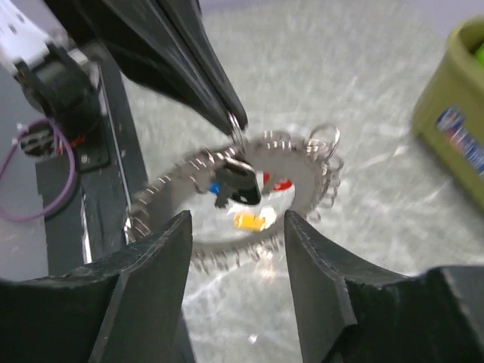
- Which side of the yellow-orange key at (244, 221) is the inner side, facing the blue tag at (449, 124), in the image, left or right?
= right
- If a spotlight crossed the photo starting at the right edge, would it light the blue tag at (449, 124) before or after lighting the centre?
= before
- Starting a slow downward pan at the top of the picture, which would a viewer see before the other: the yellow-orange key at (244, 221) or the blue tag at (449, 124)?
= the blue tag
